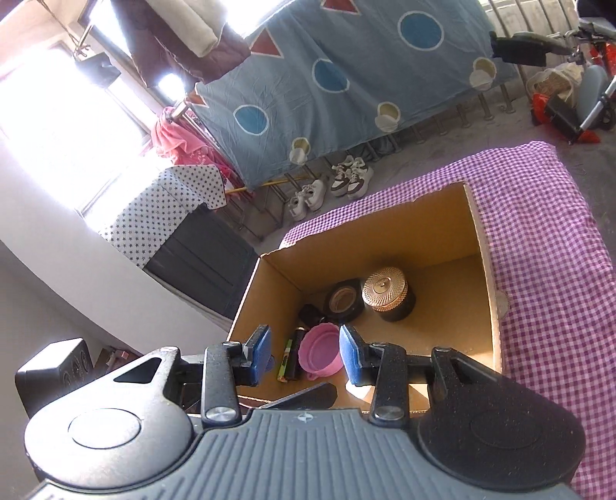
the blue sheet near <346, 76> depth estimate = 114.3 cm
point <177, 200> camera distance = 113.0 cm
depth at point <314, 361> = 35.6 cm
nearest pick (point <252, 253>, point <185, 250>) = point <185, 250>
point <274, 56> vs point <380, 199> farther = point <274, 56>
